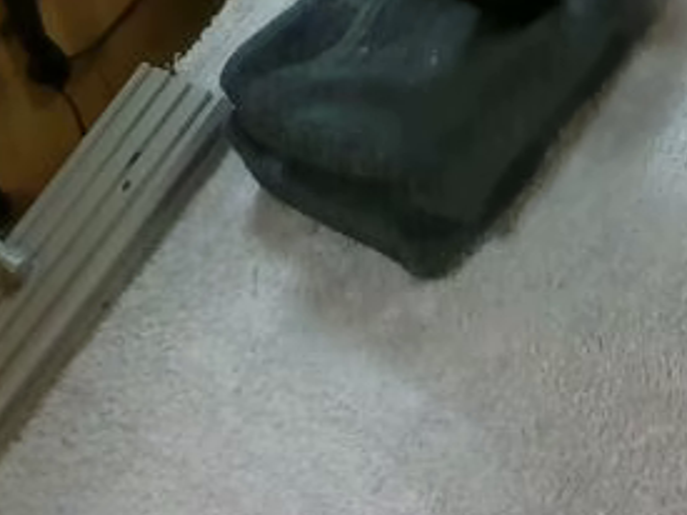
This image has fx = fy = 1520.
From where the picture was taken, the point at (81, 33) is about 8.5 ft away.
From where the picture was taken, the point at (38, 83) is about 8.5 ft away.
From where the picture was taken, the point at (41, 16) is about 8.9 ft away.
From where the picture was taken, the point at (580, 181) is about 1.8 ft away.
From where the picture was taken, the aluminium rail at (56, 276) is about 2.3 ft away.
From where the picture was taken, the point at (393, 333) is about 1.9 ft away.
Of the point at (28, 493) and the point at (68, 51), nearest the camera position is the point at (28, 493).
